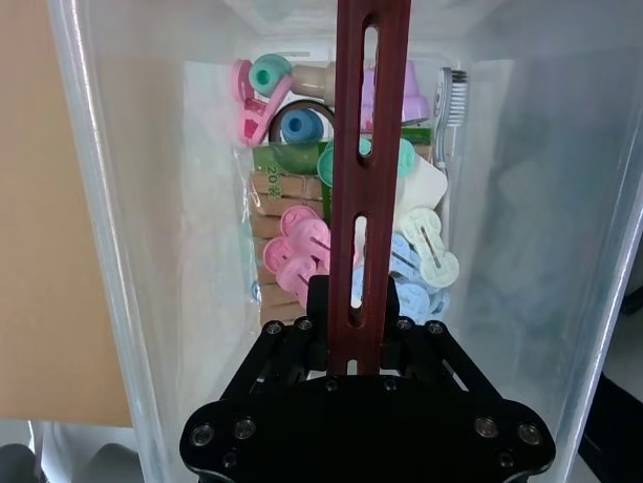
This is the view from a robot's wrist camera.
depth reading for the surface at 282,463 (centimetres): 10.1
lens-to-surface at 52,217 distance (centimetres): 44.3
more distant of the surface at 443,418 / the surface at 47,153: surface at 47,153
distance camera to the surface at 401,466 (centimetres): 10.0
